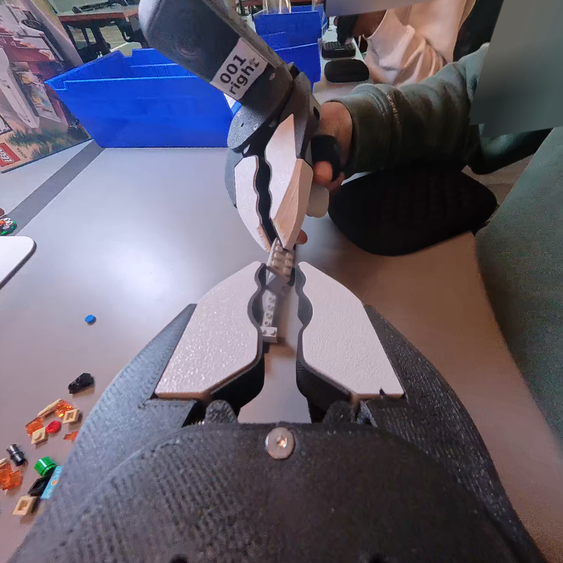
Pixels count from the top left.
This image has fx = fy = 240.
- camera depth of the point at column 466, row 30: 617 millimeters.
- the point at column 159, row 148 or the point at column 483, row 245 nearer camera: The point at column 483, row 245.
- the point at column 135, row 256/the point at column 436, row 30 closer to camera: The point at column 135, row 256.
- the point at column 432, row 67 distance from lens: 611 millimeters.
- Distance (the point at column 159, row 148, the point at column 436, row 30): 752 millimeters.
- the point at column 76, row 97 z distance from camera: 377 millimeters.
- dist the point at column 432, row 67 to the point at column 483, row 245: 670 millimeters.
